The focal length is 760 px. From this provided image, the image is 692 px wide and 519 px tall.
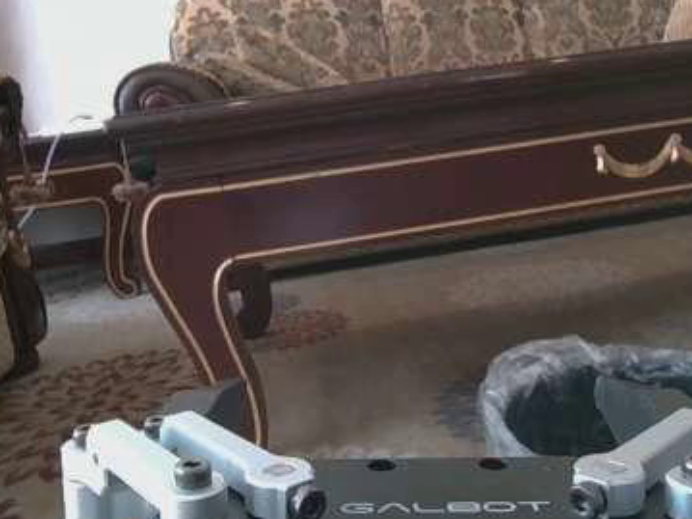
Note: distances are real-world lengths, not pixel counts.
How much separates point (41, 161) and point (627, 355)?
1951mm

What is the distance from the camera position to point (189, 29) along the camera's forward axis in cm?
265.8

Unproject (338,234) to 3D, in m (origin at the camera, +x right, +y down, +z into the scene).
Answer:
(-0.009, -0.033, 0.992)

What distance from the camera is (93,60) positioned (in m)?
2.947

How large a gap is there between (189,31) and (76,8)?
1.859ft

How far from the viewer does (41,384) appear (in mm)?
1614

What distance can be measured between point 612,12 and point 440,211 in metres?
2.102

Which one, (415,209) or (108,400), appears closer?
(415,209)

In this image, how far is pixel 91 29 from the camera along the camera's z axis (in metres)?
2.924

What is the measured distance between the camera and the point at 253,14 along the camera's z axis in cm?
266.7

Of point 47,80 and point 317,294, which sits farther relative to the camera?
point 47,80

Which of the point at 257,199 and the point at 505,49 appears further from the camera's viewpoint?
the point at 505,49

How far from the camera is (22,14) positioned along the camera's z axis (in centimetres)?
289.0

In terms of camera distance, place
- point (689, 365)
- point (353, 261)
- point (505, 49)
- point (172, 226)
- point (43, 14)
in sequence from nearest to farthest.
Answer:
point (689, 365), point (172, 226), point (353, 261), point (505, 49), point (43, 14)

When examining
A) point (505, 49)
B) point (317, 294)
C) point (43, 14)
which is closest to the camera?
point (317, 294)

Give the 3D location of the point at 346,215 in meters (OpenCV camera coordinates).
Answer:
(0.001, -0.058, 0.988)

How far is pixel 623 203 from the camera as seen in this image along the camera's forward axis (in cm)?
101.6

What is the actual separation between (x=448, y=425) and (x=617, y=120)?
0.504 m

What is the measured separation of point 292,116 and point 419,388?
567 mm

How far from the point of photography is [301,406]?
1295 mm

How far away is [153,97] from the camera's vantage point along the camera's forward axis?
6.799ft

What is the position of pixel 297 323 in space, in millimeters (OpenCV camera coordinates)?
(-110, 147, 1797)

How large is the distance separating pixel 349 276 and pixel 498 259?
0.420 metres
